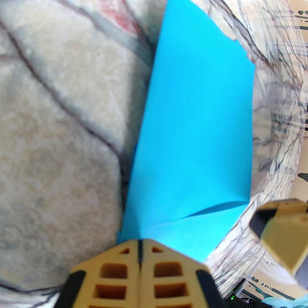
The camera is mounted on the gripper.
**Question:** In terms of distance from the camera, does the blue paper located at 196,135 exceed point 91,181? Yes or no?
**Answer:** yes

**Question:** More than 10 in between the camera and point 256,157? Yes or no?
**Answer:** no

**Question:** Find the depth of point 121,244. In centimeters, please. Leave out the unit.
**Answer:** 8.1

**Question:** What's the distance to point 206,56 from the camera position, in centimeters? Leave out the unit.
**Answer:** 8.8

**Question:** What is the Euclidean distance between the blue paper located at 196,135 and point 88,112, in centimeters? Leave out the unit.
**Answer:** 5.5

